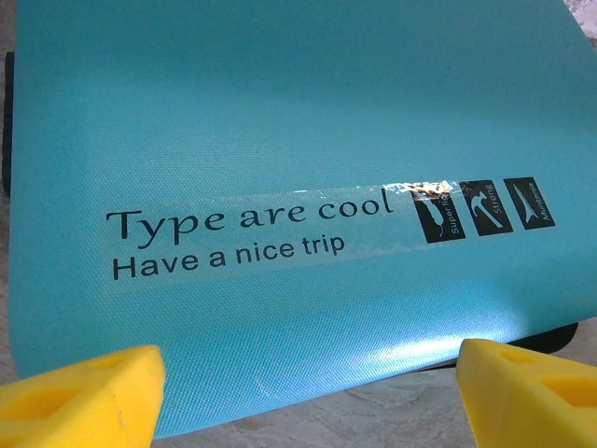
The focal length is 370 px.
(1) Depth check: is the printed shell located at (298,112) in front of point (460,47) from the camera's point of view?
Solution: Yes
